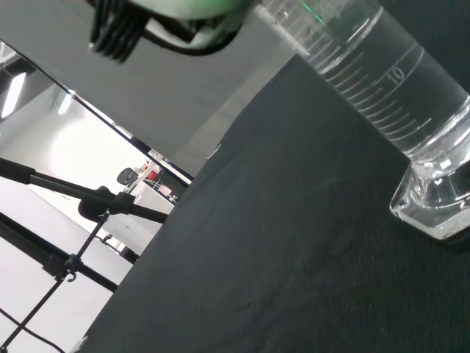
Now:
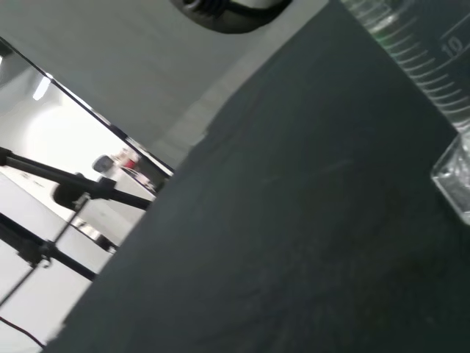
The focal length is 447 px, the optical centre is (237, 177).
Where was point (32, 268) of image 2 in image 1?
[58, 282]
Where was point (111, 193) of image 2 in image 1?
[131, 208]
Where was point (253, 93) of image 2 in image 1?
[263, 107]
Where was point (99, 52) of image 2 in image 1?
[118, 69]
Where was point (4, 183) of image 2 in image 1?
[30, 198]
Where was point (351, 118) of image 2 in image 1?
[342, 137]
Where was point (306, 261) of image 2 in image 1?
[294, 275]
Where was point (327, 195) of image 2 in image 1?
[316, 211]
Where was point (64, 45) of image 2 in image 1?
[85, 63]
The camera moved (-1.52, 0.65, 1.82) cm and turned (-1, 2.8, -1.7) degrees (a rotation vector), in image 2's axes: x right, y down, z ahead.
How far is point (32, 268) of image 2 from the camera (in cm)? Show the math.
In image 1: (58, 282)
Lens distortion: small
With the camera's turn undone = (58, 282) rotated by (1, -2.8, 1.7) degrees = (30, 270)
Disparity in x = 30 − 32 = -2 px, too small to triangulate
Depth by eye ≈ 81.7 cm
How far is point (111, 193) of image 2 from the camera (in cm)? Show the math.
In image 1: (131, 208)
Lens distortion: small
With the camera's turn undone = (131, 208) rotated by (1, -2.8, 1.7) degrees = (107, 197)
Disparity in x = 107 − 111 = -4 px, too small to triangulate
Depth by eye ≈ 76.0 cm
